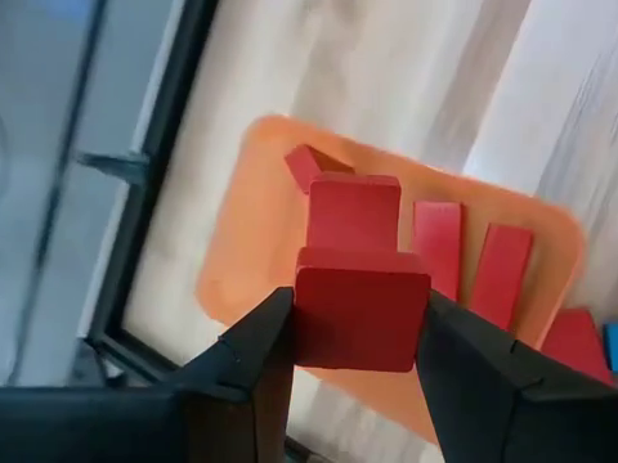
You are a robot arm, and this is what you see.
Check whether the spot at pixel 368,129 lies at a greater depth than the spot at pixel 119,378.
no

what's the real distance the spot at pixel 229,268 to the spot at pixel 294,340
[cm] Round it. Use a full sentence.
The distance of the spot at pixel 229,268 from the spot at pixel 294,340 is about 20 cm.

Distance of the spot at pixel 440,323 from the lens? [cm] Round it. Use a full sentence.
In this image, the depth of the spot at pixel 440,323 is roughly 8 cm.

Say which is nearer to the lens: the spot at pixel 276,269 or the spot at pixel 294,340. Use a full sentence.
Of the spot at pixel 276,269 and the spot at pixel 294,340, the lower depth value goes to the spot at pixel 294,340.

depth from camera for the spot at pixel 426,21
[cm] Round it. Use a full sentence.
The camera sees the spot at pixel 426,21 at a depth of 27 cm.

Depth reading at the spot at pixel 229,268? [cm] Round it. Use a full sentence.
The range from the camera to the spot at pixel 229,268 is 28 cm.

